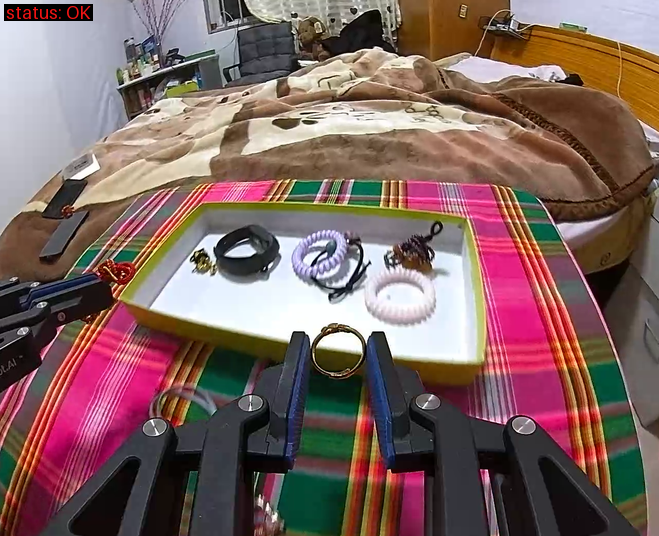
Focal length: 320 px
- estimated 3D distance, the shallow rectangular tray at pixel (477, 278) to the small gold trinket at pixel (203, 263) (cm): 24.4
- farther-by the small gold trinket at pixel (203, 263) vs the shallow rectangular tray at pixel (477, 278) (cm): 7.7
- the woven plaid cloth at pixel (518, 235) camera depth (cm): 29.1
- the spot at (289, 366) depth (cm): 9.6
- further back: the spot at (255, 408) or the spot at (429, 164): spot at (429, 164)
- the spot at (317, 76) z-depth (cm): 114.6
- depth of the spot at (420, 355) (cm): 20.6
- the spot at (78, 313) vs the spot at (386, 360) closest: spot at (386, 360)
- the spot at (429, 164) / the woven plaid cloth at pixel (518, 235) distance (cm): 31.4
